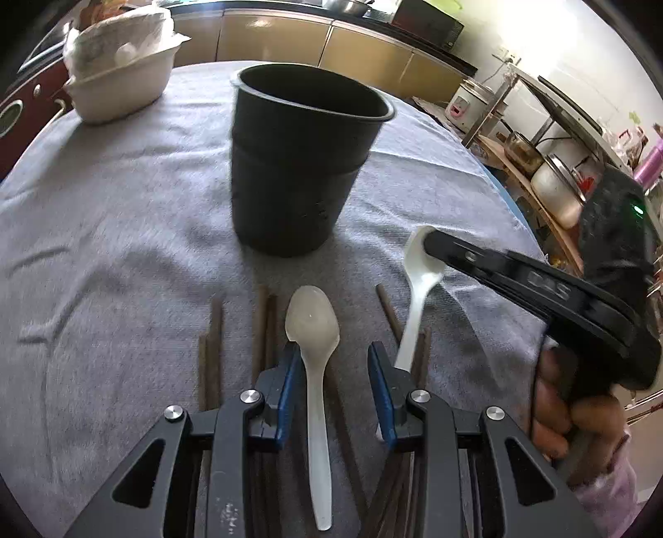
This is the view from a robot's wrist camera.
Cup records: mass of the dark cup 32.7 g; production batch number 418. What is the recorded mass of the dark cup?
32.7 g
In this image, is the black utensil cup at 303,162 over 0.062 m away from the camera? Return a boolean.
true
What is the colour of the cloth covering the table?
Grey
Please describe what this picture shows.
A robotic gripper's jaws are positioned around a white spoon on a cloth-covered table that also holds a dark cup, another white spoon and several thin brown sticks, while a hand holds a second gripper device at the right and kitchen items are visible in the background.
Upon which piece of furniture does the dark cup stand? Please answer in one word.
Table
